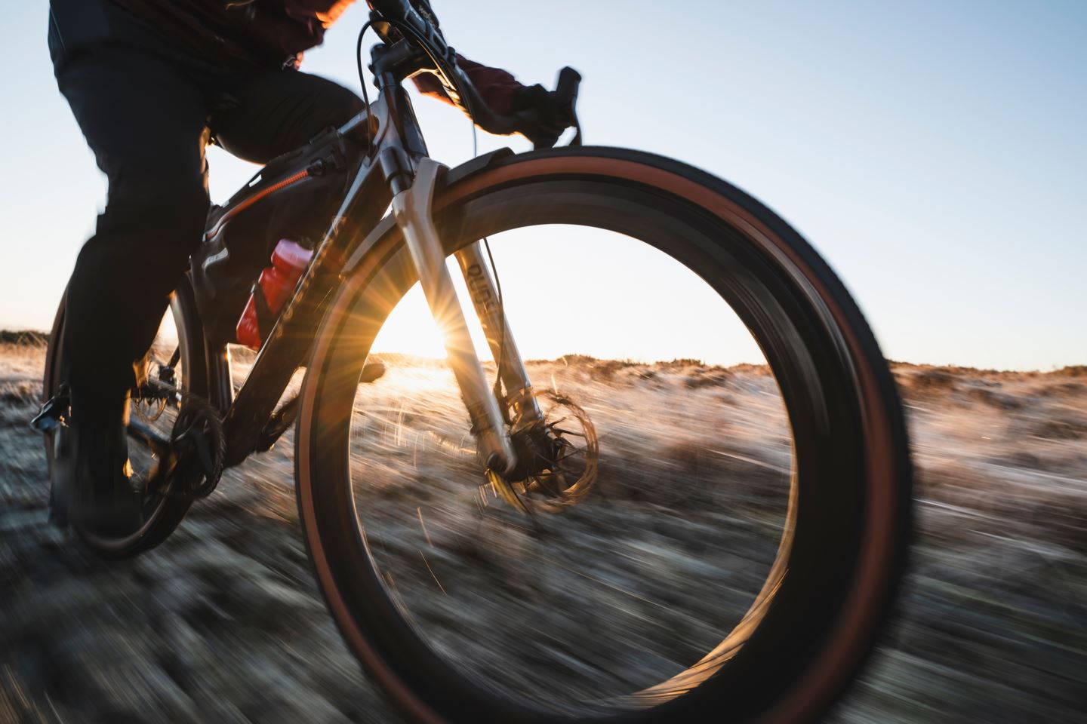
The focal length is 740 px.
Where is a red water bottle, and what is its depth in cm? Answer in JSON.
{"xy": [272, 292], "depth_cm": 117.3}
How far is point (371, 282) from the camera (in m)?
0.948
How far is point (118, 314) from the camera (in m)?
1.182
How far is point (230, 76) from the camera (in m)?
1.286
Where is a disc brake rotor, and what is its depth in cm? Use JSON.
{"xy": [551, 458], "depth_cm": 94.5}
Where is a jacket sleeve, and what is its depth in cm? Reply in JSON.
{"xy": [483, 83], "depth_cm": 100.3}
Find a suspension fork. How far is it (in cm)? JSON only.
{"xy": [454, 313], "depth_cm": 91.9}
